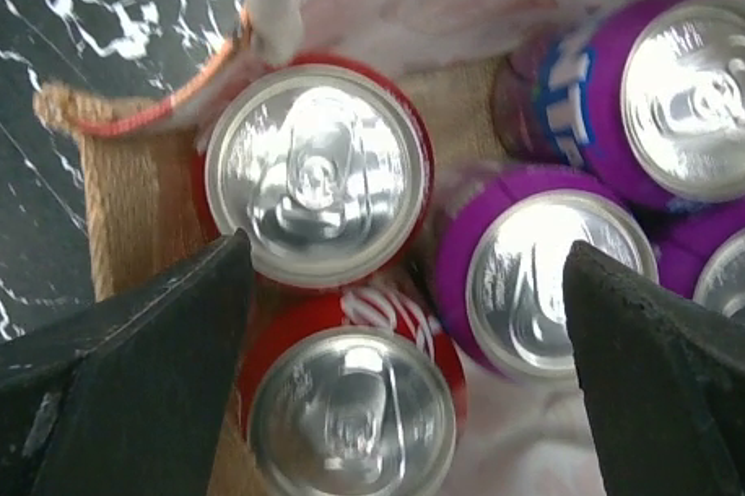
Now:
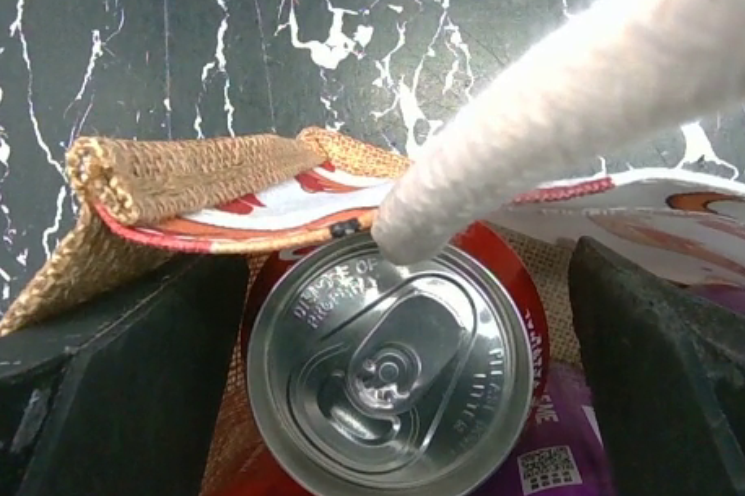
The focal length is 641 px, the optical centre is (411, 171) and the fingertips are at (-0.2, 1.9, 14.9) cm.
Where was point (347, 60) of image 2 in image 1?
[151, 41]
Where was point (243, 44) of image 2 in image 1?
[59, 79]
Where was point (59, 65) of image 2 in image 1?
out of view
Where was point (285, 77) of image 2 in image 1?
[111, 84]
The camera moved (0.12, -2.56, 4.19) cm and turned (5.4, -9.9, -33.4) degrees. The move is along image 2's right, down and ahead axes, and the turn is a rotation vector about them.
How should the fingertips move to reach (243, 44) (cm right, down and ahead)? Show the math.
In image 1: (59, 79)
Lens distortion: small, but the shift is too small to rely on once the turn is undone
Depth: about 23.8 cm
Right of the camera = (x - centre x) * depth / focal length = (243 - 411) * 23.8 / 641 = -6.2 cm
Down from the camera = (y - centre y) * depth / focal length = (44 - 171) * 23.8 / 641 = -4.7 cm
Offset = (right, down, depth) - fingertips = (-6.2, -4.7, 23.8) - (-0.2, 1.9, 14.9) = (-6.0, -6.6, 8.9) cm
Between the fingers? no
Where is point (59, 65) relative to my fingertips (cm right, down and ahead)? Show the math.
In image 1: out of view, so can't triangulate
Depth: about 24.3 cm
Right of the camera: about -13.5 cm
Down from the camera: about -4.1 cm
Offset = (right, down, depth) - fingertips = (-13.5, -4.1, 24.3) - (-0.2, 1.9, 14.9) = (-13.3, -6.0, 9.4) cm
Between the fingers? no
